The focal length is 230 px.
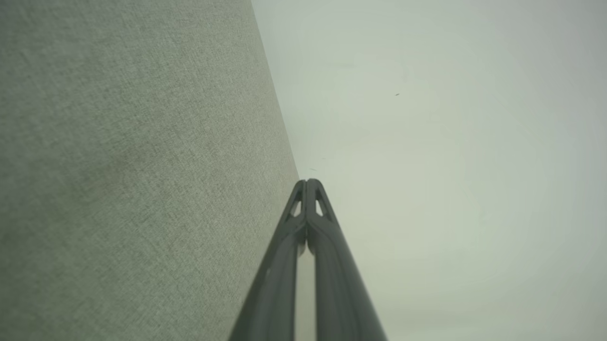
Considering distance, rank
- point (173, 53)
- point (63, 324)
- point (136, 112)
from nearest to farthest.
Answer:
point (63, 324)
point (136, 112)
point (173, 53)

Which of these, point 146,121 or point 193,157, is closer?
point 146,121

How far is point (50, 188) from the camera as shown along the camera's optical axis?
106mm

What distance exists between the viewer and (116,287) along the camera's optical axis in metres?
0.131

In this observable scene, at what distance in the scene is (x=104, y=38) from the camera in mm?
136

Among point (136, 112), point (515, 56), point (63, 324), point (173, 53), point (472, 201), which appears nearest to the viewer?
point (63, 324)

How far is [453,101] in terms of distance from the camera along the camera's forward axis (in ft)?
1.468

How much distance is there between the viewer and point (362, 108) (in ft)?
1.576

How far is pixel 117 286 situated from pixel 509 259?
0.795 metres

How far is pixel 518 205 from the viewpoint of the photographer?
521 mm

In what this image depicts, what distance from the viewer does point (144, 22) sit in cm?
16.6

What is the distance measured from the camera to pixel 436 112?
1.513 feet

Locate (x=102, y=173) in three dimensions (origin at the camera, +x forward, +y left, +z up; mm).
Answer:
(129, 118, 5)

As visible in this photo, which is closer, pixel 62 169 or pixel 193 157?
pixel 62 169

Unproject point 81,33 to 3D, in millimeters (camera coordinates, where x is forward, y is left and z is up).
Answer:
(123, 129, 85)

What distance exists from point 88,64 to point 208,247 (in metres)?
0.156

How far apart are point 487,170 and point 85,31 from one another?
645 millimetres

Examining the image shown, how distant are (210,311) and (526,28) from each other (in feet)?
2.089

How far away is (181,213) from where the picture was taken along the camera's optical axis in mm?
180

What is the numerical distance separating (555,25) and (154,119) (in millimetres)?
627

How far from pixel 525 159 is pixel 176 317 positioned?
0.661 metres

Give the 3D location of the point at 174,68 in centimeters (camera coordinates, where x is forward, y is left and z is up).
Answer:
(19.0, 11.0, 9.5)

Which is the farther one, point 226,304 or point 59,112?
point 226,304
